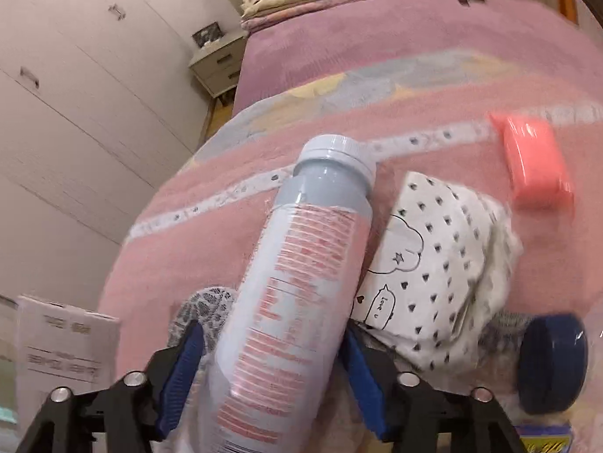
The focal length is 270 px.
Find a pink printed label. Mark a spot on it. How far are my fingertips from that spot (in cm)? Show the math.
Where the fingertips would meet: at (276, 335), depth ≈ 12.9 cm
Pink printed label: at (296, 309), depth ≈ 9.3 cm
Ahead = object depth − fingertip depth = 9.3 − 12.9 = -3.6 cm
Right of the fingertips ≈ 0.7 cm
Down from the fingertips ≈ -1.9 cm
Total distance = √(ahead² + right² + down²) = √((-3.6)² + 0.7² + (-1.9)²) = 4.1 cm
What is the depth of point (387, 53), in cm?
47.1
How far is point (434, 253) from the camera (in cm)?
10.4
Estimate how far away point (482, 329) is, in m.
0.087
